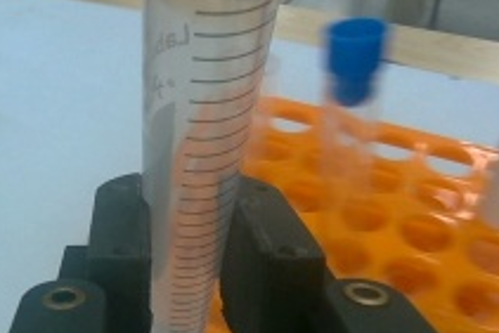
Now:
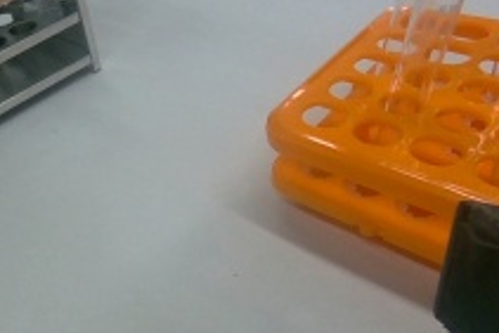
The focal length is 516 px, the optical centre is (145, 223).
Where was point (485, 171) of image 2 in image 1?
hidden
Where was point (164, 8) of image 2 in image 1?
[7, 70]
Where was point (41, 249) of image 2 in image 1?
out of view
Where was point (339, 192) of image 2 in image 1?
hidden
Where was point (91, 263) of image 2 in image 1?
out of view
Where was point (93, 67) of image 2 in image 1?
out of view
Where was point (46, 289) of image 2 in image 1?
out of view
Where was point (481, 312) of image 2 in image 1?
on the gripper
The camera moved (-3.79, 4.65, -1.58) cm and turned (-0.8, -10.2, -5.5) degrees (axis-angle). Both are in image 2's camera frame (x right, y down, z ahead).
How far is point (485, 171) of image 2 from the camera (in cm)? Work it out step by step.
Same point in image 1: hidden, so can't triangulate
Estimated depth ~ 17.6 cm
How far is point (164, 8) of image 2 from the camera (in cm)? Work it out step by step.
Same point in image 1: (7, 70)
Lens distortion: small
With the camera's turn undone = (7, 70) rotated by (0.8, 10.2, 5.5) degrees = (116, 59)
Shift in y = 59 - 8 = 51 px
Pixels from centre = 59 - 223 = -164 px
Depth = (focal length * move down - pixels from centre * move ahead) / shift = (516 * 4.65 - (-164) * (-1.58)) / 51 = (2399.4 - 259.12) / 51 = 2140.28 / 51 = 42.0 cm
